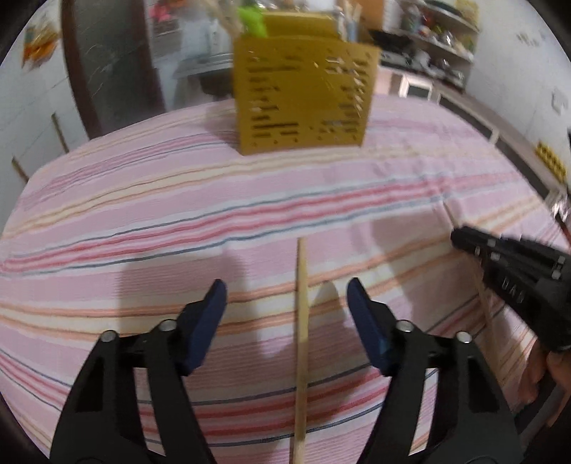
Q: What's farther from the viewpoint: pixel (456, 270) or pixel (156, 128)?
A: pixel (156, 128)
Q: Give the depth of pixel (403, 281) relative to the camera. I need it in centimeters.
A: about 14.0 cm
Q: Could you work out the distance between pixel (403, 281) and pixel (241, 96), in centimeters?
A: about 21.0 cm
